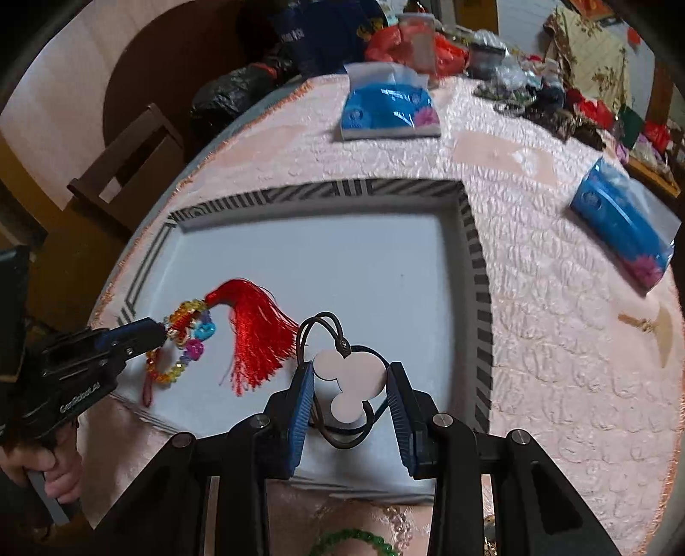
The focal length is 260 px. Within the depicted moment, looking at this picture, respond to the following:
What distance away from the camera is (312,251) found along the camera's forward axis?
226 mm

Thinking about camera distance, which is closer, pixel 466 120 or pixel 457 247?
pixel 457 247

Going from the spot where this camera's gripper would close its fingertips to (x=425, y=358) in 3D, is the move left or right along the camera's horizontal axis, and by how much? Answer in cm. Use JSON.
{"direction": "right", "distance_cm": 5.2}

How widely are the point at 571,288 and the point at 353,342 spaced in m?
0.191

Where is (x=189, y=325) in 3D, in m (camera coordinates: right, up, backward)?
(-0.146, -0.020, -0.216)

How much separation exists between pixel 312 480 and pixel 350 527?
5.2 cm

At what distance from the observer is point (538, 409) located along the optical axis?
0.134 m

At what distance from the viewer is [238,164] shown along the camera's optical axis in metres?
0.344

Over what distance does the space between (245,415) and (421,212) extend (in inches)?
8.78

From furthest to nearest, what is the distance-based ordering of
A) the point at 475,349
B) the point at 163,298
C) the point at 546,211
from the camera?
the point at 163,298 → the point at 546,211 → the point at 475,349

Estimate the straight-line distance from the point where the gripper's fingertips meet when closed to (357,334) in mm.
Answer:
58

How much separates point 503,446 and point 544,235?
21.4 cm

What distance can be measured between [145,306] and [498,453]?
332 mm

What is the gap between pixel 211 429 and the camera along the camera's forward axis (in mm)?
173

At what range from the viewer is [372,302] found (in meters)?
0.193

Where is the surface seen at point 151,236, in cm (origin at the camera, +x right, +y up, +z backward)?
(-30.3, 10.6, -32.3)

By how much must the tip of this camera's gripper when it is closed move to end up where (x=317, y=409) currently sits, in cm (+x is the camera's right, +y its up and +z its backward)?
(-1.9, -3.4, -3.6)

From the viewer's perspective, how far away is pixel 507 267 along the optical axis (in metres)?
0.184

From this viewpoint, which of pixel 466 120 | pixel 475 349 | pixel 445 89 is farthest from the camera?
pixel 445 89

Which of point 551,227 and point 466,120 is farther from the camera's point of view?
point 466,120

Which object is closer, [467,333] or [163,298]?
[467,333]

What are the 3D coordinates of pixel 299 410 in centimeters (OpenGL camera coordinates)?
(-1.6, -3.9, -9.0)

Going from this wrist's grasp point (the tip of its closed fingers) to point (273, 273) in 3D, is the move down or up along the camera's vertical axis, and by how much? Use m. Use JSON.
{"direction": "up", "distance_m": 0.063}

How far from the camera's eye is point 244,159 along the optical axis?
1.143ft

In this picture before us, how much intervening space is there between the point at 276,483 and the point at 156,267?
0.266m

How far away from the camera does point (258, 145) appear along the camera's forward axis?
361 mm

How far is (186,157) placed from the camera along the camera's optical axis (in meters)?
0.668
